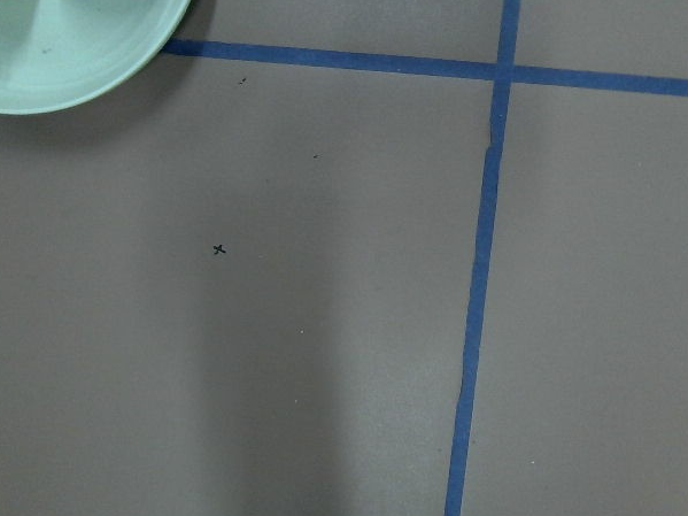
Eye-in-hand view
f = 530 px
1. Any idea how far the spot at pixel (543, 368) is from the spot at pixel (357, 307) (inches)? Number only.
4.8
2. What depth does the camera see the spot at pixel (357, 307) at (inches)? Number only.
13.3
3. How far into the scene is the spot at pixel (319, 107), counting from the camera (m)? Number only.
0.329
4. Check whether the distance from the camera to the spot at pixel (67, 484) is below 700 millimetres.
Yes
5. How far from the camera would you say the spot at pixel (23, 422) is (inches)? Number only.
14.2
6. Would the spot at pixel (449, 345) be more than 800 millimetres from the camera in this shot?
No
